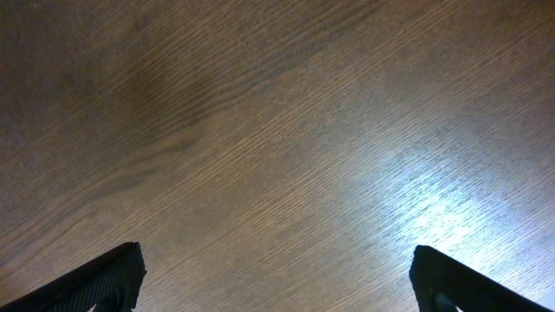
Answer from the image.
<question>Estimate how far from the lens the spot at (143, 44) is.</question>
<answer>about 20.3 cm</answer>
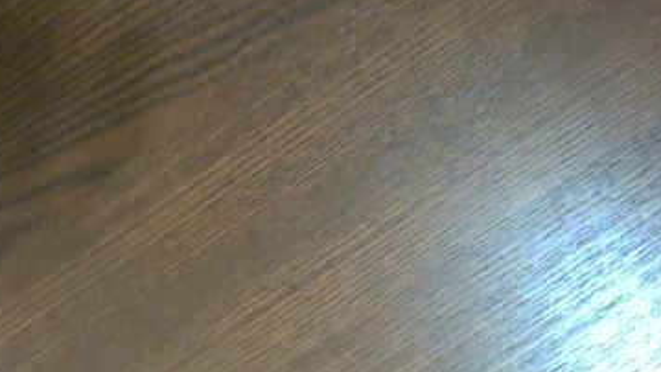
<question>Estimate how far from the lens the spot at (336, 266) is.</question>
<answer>about 22.4 cm</answer>
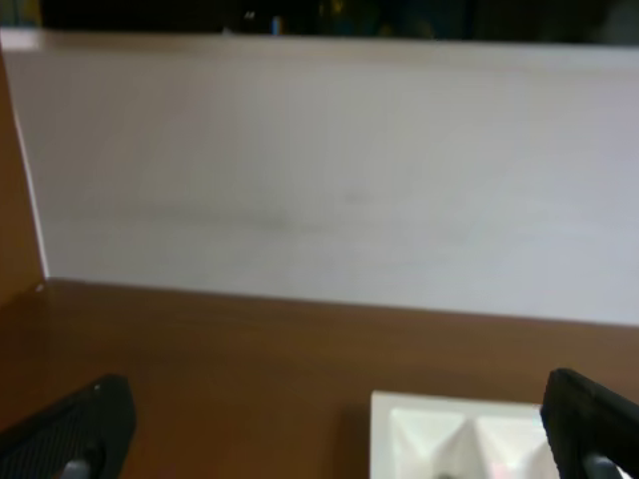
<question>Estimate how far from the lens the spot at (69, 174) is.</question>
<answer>about 68.7 cm</answer>
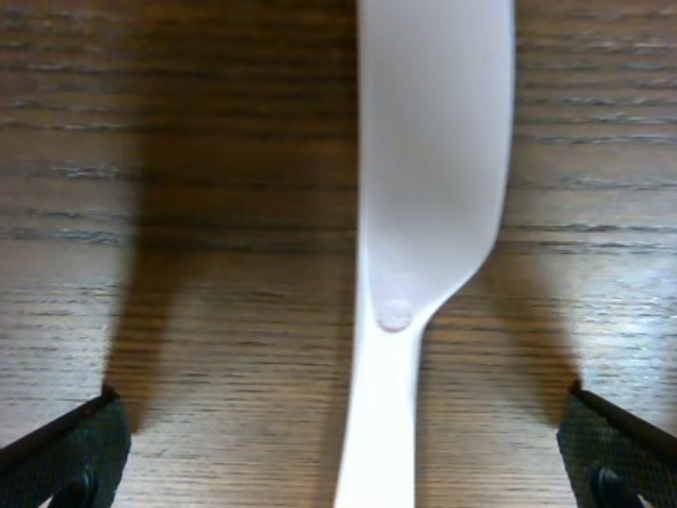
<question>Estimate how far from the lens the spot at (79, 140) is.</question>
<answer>about 7.1 cm</answer>
